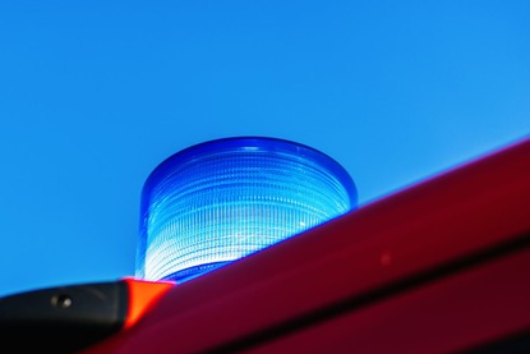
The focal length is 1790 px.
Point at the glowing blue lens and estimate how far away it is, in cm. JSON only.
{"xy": [233, 203], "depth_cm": 123.1}
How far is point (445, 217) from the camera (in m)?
0.88
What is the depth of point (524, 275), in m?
0.85
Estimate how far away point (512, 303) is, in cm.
84.9
